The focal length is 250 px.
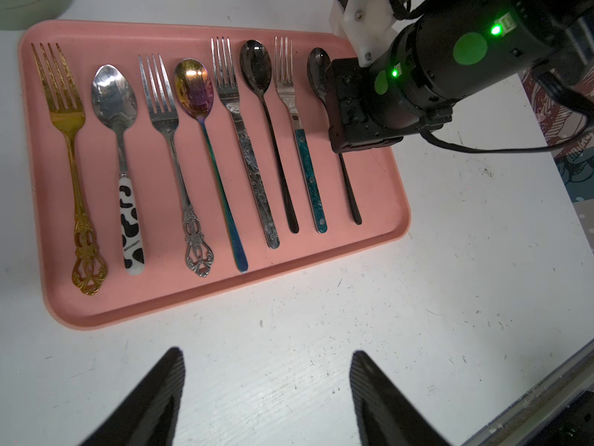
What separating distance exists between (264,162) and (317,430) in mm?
261

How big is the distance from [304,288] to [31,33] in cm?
34.7

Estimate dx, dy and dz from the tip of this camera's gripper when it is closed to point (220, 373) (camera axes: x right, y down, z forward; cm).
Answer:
(-6.1, 8.0, 13.0)

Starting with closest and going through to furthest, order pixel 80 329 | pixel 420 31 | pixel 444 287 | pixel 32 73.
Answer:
pixel 420 31
pixel 80 329
pixel 32 73
pixel 444 287

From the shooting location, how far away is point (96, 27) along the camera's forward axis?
0.226 m

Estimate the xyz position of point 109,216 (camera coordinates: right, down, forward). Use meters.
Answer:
(-0.169, -0.005, 0.208)

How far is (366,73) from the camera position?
0.686 ft

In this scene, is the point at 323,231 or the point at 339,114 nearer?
the point at 339,114

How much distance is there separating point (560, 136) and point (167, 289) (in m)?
0.747

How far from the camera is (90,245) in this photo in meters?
0.196

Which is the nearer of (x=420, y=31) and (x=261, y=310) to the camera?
(x=420, y=31)

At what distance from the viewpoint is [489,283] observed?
38.5 centimetres

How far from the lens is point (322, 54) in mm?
305

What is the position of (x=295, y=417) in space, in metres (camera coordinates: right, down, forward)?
(-0.003, 0.176, 0.246)

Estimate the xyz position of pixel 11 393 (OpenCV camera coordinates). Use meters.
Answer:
(-0.212, 0.119, 0.165)

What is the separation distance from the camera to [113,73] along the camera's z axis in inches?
8.46

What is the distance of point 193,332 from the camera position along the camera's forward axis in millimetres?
222

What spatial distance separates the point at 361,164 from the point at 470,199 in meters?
0.191

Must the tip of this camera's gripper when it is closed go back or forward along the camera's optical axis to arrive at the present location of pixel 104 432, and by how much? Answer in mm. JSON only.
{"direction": "back", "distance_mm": 39}

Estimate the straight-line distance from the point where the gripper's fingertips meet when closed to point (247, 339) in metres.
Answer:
0.160

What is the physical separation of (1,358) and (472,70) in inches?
14.06

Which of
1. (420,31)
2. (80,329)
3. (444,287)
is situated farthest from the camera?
(444,287)

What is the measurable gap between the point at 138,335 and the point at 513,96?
2.253ft

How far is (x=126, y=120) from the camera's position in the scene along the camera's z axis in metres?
0.223

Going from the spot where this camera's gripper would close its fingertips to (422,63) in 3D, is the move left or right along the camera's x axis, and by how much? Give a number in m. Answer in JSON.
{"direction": "right", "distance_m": 0.084}

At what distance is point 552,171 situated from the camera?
0.502m

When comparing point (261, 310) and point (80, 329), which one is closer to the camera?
point (80, 329)
